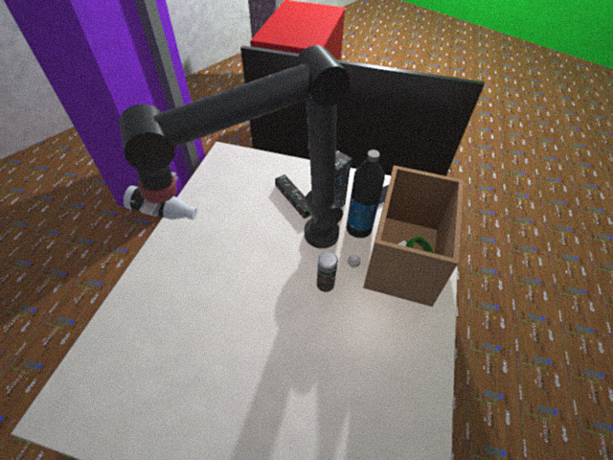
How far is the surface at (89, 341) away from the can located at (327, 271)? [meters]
~0.649 m
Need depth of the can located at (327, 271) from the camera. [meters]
~0.981 m
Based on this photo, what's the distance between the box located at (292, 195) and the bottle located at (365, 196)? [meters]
~0.304 m
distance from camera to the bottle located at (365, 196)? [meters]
~1.049 m
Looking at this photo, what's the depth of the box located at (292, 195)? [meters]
~1.263 m
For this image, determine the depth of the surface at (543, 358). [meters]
~1.589 m
